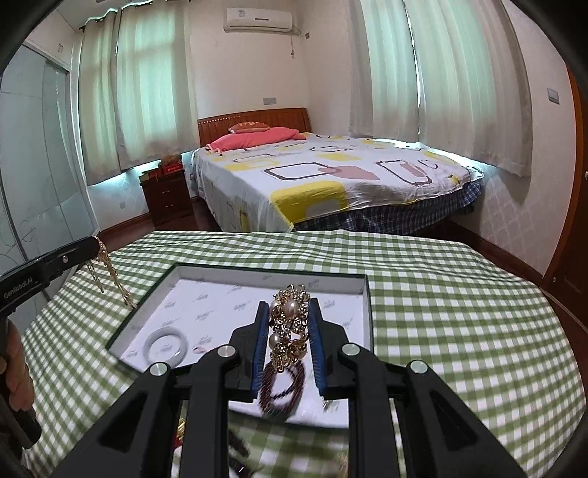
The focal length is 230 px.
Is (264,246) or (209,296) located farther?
(264,246)

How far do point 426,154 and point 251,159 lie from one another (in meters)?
1.09

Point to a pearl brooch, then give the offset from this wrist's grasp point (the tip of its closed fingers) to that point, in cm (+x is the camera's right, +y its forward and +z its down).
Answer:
(289, 327), offset (0.0, -1.3, 0.4)

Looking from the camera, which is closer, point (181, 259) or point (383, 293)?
point (383, 293)

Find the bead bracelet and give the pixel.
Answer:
(283,390)

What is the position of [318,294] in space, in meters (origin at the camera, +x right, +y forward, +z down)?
(0.048, 0.329, 0.062)

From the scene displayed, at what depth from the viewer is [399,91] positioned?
1229mm

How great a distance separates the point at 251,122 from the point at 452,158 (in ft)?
6.11

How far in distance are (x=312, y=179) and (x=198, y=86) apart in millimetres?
2272

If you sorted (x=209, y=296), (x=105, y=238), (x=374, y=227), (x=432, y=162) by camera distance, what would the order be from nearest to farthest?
(x=209, y=296) < (x=374, y=227) < (x=432, y=162) < (x=105, y=238)

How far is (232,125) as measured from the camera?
2.18 metres

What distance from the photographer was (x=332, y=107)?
2.11m

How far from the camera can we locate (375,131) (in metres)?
1.61

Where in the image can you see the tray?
[365, 313]

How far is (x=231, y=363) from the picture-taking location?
7.0 centimetres

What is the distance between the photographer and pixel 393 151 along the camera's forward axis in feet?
3.91

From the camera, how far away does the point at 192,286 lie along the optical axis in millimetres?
370

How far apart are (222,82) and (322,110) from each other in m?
1.23

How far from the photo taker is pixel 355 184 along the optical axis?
2.014ft

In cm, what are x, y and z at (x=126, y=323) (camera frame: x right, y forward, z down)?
(-23.5, 25.9, 10.5)
